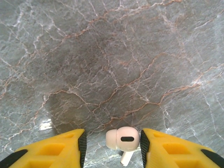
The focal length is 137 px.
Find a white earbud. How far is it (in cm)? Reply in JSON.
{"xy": [122, 139], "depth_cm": 8.5}
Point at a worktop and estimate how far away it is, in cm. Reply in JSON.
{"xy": [105, 52], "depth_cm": 7.8}
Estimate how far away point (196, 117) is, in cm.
10.1
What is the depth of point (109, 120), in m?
0.09
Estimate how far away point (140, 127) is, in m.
0.10
